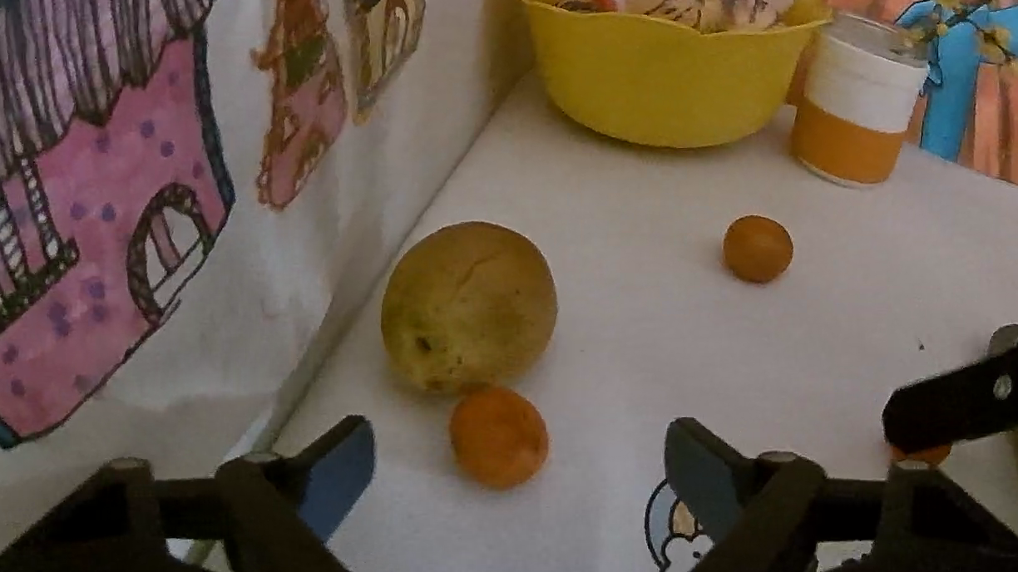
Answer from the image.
Prompt: Tell me which is smaller in real life, the big yellow-green fruit at (x=470, y=298) or the orange fruit at (x=497, y=430).
Response: the orange fruit

Prompt: Toward the big yellow-green fruit at (x=470, y=298), does the orange fruit at (x=497, y=430) need to move up or down in the image?
Response: up

